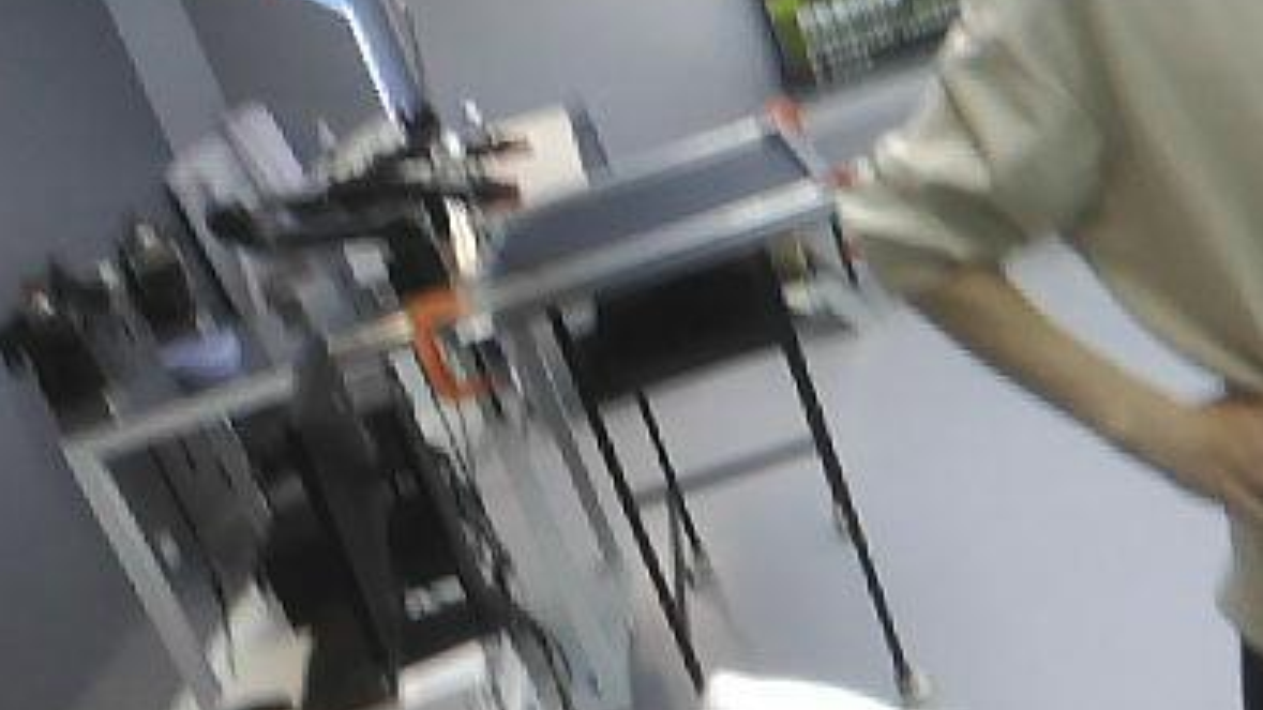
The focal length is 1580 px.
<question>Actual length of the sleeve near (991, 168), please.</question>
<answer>Along its longest axis, the sleeve near (991, 168) measures 19.5 centimetres.</answer>
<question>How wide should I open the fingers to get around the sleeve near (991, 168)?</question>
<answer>From the image, the width of the sleeve near (991, 168) is estimated at 12.1 centimetres.</answer>
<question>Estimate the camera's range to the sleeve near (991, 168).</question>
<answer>The z-distance from the camera to the sleeve near (991, 168) is 96.8 centimetres.</answer>
